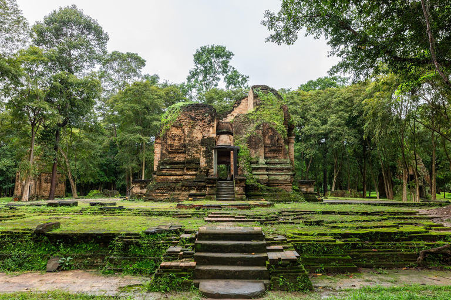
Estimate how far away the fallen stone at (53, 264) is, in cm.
485.5
